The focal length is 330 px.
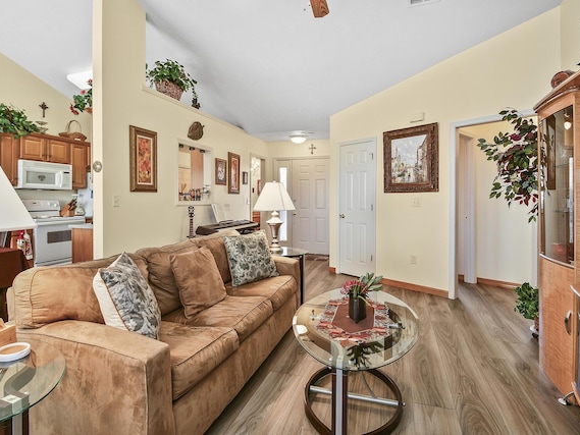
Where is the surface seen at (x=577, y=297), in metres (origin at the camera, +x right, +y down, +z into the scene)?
(1.50, 0.42, 1.69)

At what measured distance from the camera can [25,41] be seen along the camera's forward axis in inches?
158

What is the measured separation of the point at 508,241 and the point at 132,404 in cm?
449

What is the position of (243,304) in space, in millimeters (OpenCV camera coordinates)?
(-317, 586, 2202)

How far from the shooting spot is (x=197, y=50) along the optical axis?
3.88 m

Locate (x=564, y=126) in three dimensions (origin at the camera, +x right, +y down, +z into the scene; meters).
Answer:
(1.60, -0.53, 1.88)

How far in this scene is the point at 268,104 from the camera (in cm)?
499

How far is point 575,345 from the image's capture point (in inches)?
66.0

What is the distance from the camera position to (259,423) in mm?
1691

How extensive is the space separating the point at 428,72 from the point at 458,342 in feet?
10.1

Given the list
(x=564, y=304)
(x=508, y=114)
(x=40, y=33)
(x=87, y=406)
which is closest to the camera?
(x=87, y=406)

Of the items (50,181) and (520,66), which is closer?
(520,66)

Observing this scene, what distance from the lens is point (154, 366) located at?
49.2 inches

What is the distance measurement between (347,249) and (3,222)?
4380 millimetres

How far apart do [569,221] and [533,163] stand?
40.2 inches

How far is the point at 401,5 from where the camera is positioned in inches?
114

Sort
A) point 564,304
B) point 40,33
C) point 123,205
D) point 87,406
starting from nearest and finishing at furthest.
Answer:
1. point 87,406
2. point 564,304
3. point 123,205
4. point 40,33

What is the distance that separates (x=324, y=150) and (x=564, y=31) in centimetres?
425

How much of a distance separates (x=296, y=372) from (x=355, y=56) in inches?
131

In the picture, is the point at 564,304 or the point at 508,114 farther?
the point at 508,114

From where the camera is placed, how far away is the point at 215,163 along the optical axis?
5.02 meters

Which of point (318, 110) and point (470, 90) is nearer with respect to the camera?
point (470, 90)

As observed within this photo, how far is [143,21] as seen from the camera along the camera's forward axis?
340cm
